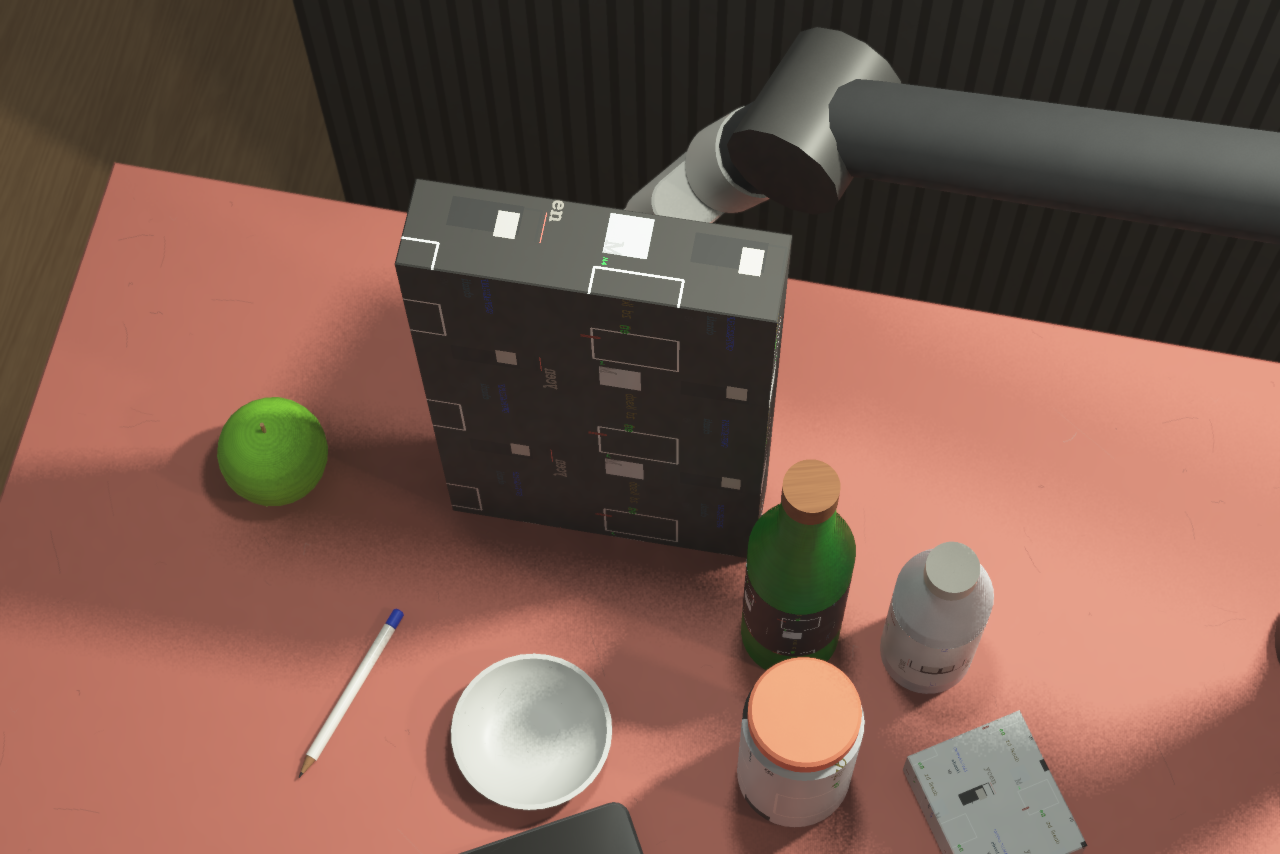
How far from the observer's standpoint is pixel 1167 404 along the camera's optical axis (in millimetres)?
1442

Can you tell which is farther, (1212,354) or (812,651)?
(1212,354)

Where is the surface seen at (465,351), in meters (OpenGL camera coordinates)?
(-0.092, 0.040, -1.197)

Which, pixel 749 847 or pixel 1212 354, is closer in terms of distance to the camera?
pixel 749 847

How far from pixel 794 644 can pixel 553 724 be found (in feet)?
0.51

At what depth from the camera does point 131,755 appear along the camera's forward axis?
135.8 centimetres

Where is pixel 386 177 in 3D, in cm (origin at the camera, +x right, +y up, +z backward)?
(-24.3, 23.9, -217.5)

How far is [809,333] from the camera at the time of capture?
4.808ft

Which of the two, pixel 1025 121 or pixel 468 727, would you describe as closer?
pixel 1025 121

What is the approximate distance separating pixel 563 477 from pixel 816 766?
23.7 cm

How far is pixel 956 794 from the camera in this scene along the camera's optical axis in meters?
1.31

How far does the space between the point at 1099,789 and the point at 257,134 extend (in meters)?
1.51

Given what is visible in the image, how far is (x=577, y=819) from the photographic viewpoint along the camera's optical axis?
52.37 inches

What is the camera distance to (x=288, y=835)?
4.386ft

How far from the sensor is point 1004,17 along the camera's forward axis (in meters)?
1.74

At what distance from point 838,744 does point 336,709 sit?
12.61 inches

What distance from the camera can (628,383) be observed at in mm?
1198
